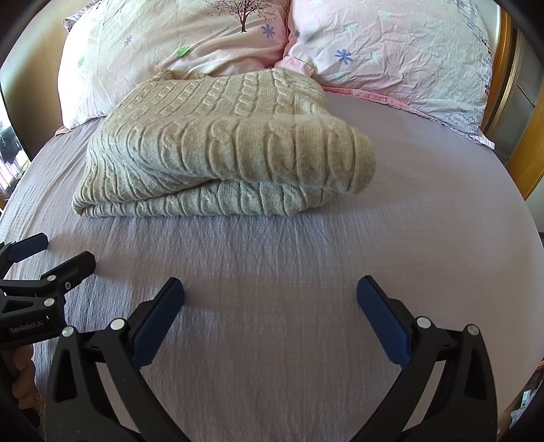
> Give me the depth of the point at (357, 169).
~84 mm
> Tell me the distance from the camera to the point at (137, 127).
~97 mm
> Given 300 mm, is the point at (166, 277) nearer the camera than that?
Yes
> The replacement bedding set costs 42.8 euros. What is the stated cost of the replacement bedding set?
The replacement bedding set costs 42.8 euros.
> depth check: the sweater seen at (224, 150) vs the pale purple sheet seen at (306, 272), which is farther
The pale purple sheet
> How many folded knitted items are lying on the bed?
There is one folded knitted item on the bed.
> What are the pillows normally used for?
Supporting the head during sleep.
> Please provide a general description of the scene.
The photo shows a bed viewed from a gripper-mounted camera, with black gripper parts visible along the lower edge. A folded beige knitted item lies on a plain greyish-purple sheet. Behind it are light-coloured pillows with printed plant designs.
